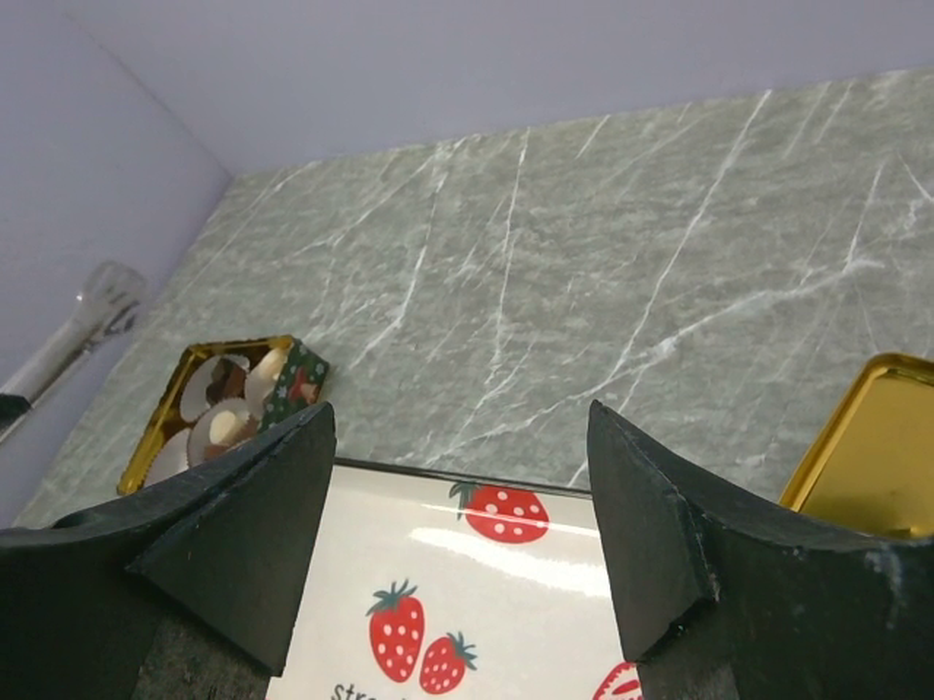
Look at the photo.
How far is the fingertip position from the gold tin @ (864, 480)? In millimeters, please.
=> 289 millimeters
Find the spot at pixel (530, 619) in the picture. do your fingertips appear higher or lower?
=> higher
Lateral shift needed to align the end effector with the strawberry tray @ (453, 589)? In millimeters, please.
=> 12 millimeters to the left
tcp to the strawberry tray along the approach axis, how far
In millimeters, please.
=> 44 millimeters
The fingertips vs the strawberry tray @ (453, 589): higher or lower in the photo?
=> higher
